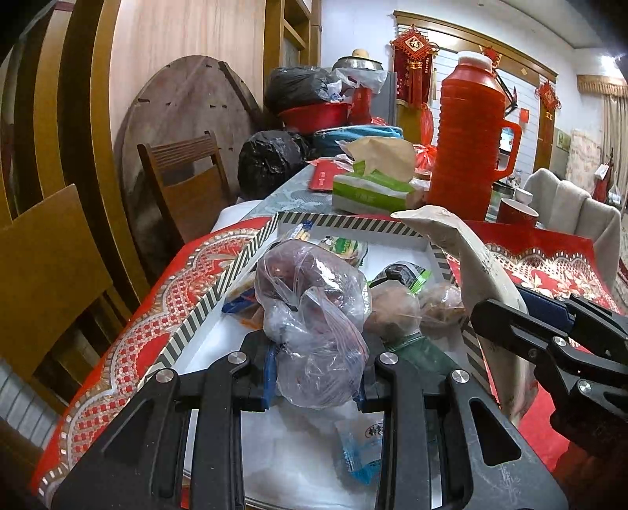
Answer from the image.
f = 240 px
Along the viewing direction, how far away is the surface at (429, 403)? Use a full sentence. The picture puts the surface at (429, 403) at a depth of 60 mm.
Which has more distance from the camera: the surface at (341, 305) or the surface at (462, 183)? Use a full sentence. Of the surface at (462, 183) and the surface at (341, 305), the camera is farther from the surface at (462, 183).
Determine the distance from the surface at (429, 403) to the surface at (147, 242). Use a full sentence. distance from the surface at (429, 403) to the surface at (147, 242) is roughly 836 mm
